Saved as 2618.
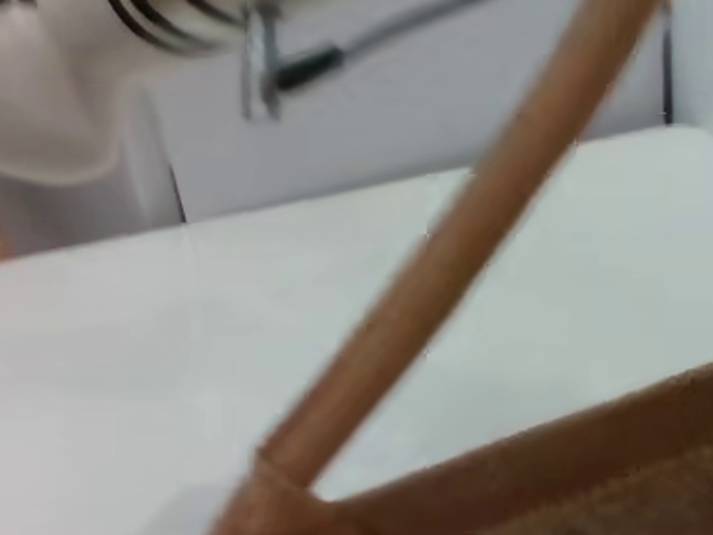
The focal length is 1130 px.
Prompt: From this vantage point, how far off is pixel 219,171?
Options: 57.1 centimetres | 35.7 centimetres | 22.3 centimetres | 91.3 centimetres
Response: 91.3 centimetres

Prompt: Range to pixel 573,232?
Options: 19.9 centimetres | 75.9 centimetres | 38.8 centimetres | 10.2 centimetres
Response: 75.9 centimetres

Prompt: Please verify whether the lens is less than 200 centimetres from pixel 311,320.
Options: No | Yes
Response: Yes

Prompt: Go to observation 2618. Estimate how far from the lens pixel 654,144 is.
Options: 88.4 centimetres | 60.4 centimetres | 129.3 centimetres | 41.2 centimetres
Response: 88.4 centimetres

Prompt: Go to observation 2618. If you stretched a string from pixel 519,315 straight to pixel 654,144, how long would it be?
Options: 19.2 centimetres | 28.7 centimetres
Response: 28.7 centimetres

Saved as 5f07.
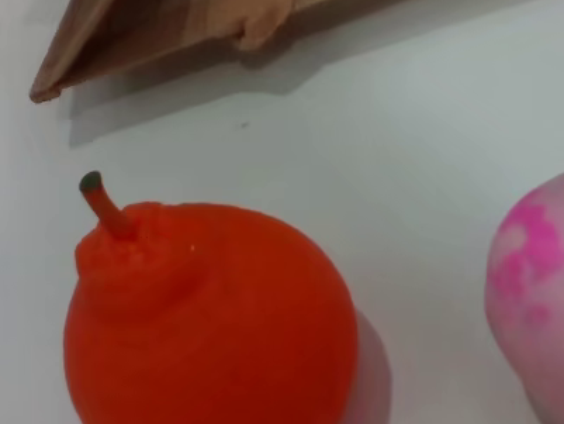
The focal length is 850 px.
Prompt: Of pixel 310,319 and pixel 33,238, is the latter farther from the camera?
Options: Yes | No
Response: Yes

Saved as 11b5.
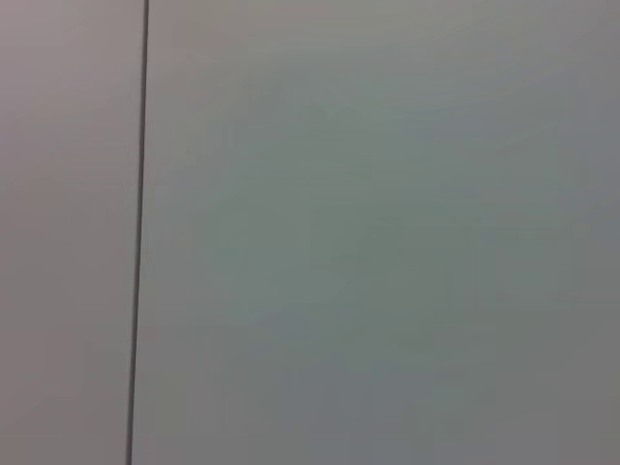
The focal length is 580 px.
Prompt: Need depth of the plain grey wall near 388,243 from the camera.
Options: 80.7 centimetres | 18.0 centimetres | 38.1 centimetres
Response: 38.1 centimetres

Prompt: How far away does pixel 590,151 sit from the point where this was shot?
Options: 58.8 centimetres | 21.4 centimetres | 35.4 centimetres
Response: 35.4 centimetres

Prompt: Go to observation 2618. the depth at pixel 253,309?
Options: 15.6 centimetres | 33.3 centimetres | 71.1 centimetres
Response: 71.1 centimetres

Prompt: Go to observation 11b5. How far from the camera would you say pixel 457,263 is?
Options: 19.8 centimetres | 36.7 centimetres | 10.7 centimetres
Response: 36.7 centimetres

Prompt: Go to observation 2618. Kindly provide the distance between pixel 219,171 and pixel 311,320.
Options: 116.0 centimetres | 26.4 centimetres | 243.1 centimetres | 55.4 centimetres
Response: 26.4 centimetres

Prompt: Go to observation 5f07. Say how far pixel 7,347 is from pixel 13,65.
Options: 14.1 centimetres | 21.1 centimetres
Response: 14.1 centimetres

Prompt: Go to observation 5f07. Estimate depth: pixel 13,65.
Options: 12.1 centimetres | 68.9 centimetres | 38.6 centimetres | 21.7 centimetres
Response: 38.6 centimetres

